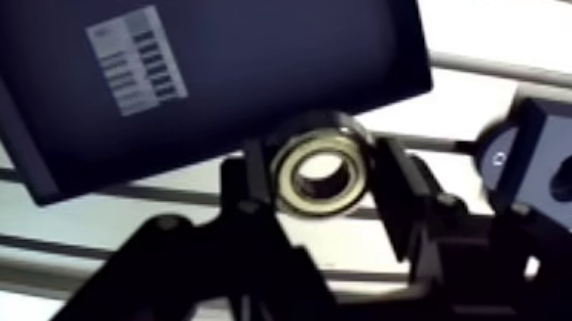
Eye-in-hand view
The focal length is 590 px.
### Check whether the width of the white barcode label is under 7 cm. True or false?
True.

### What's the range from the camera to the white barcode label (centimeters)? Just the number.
28.2

